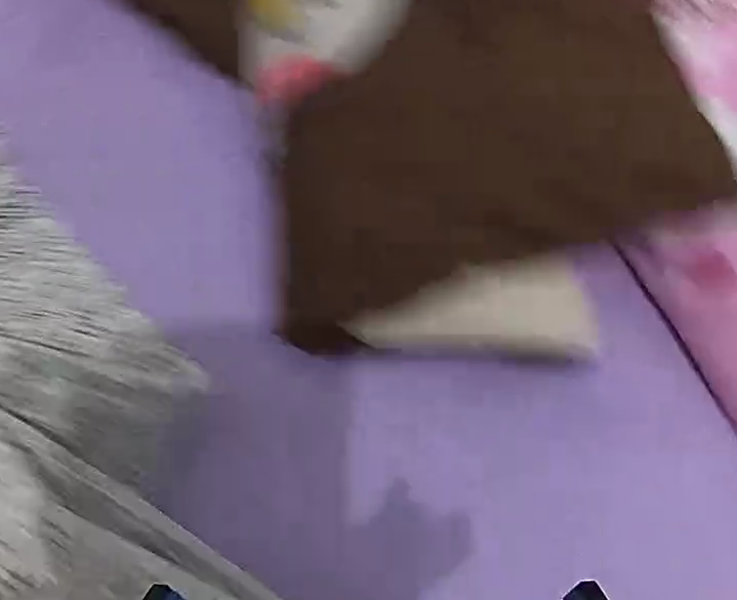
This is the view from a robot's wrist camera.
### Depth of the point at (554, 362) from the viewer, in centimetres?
28.5 centimetres from the camera.

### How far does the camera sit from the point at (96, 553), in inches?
Roughly 5.5 inches.

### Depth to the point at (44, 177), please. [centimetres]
I'd estimate 23.1 centimetres.

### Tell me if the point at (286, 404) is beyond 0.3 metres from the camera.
No

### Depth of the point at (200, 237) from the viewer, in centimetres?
The point at (200, 237) sits about 24.6 centimetres away.

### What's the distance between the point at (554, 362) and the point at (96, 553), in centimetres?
~21.7 centimetres

